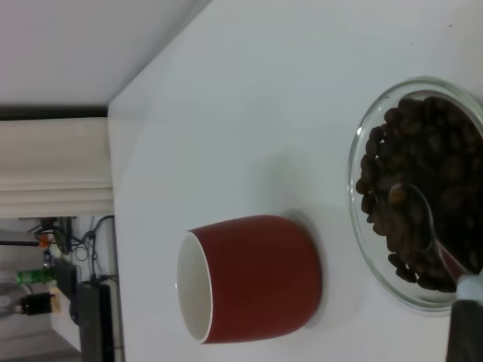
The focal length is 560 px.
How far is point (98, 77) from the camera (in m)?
0.796
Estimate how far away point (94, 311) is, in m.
1.406
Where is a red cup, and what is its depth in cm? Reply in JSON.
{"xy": [249, 271], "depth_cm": 37.6}
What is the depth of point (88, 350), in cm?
150.4
